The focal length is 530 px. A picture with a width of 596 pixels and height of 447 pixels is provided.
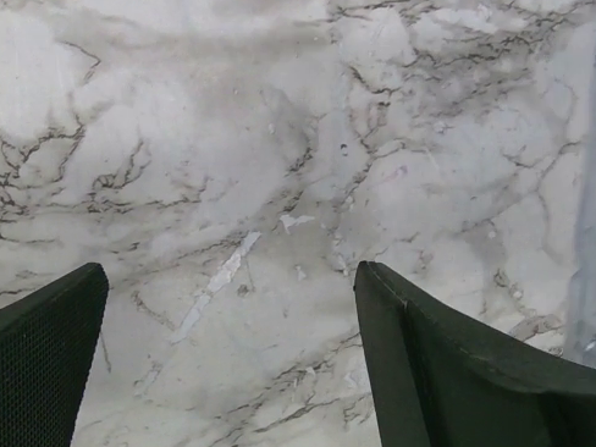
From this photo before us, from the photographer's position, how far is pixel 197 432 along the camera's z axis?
0.792ft

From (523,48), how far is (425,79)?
0.074m

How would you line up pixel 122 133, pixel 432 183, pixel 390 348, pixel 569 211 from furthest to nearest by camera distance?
pixel 569 211, pixel 432 183, pixel 122 133, pixel 390 348

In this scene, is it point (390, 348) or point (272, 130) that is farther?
point (272, 130)

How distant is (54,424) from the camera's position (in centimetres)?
11.0

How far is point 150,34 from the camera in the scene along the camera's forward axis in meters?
0.208

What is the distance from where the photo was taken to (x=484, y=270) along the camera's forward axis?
1.036ft

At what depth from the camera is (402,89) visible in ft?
0.891

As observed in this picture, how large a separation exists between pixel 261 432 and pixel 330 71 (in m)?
0.176

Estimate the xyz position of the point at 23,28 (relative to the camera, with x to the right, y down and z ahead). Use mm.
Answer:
(-101, -72, 185)

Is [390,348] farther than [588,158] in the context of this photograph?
No

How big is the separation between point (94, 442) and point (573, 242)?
0.995 feet

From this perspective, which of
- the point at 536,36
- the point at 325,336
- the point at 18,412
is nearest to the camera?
the point at 18,412

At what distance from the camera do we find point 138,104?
20.9 centimetres

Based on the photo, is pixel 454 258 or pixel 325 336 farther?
pixel 454 258

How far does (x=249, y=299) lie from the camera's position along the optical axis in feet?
0.805

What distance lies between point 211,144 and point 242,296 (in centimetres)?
7.0

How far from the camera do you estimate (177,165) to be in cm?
22.0

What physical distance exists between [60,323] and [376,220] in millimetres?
187

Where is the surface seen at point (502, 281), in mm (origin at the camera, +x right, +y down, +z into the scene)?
(120, 34, 324)

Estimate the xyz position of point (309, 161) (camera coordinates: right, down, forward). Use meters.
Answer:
(0.005, -0.029, 0.251)

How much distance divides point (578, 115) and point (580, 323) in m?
0.136

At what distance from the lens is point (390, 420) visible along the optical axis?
126 millimetres
